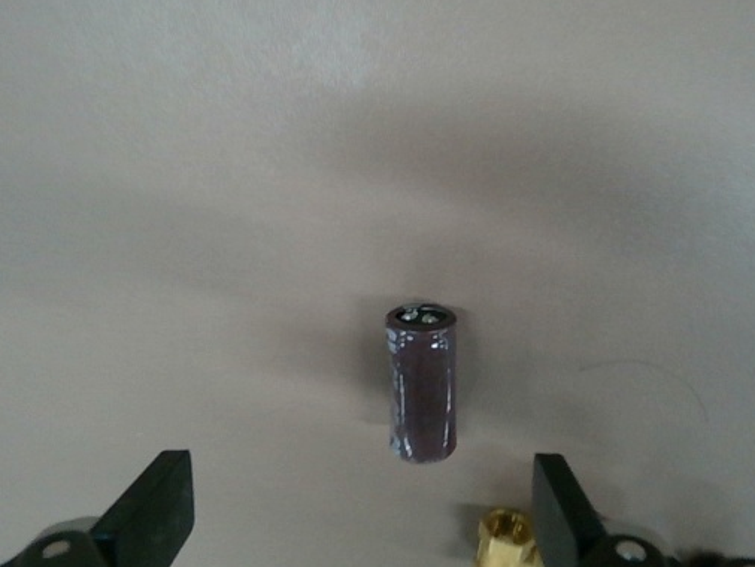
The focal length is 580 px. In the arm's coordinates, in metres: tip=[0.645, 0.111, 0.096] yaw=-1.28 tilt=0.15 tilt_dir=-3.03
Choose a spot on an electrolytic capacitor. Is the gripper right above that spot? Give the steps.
Electrolytic capacitor: pixel (421, 330)
Going straight down, the gripper lands at: (381, 350)
Error right in the picture ≈ 0.017 m
Error up in the picture ≈ 0.020 m
Picture right, in the arm's axes = (cos(yaw), sin(yaw)) = (cos(-1.28), sin(-1.28)) = (0.287, -0.958)
Picture up, in the arm's axes = (-sin(yaw), cos(yaw)) = (0.958, 0.287)
Move = error right × picture right + error up × picture up = 0.017 × (0.287, -0.958) + 0.020 × (0.958, 0.287) = (0.024, -0.011) m
Target = tip + move = (0.645, 0.111) + (0.024, -0.011) = (0.669, 0.100) m
Length of the move = √(0.024² + (-0.011)²) = 0.026 m
Lined up (within 0.02 m)? 0.026 ≥ 0.02, so no
